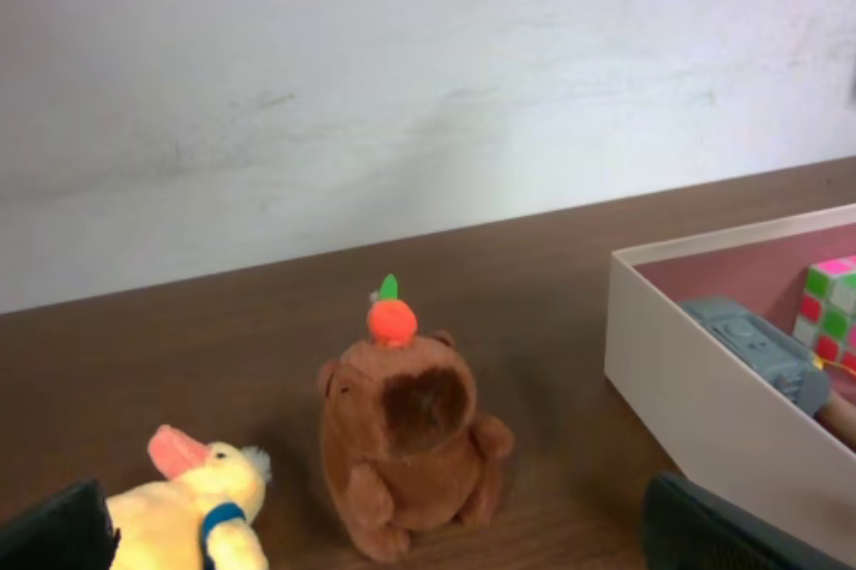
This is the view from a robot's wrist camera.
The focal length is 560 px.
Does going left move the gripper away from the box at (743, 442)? yes
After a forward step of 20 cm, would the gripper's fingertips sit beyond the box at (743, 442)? yes
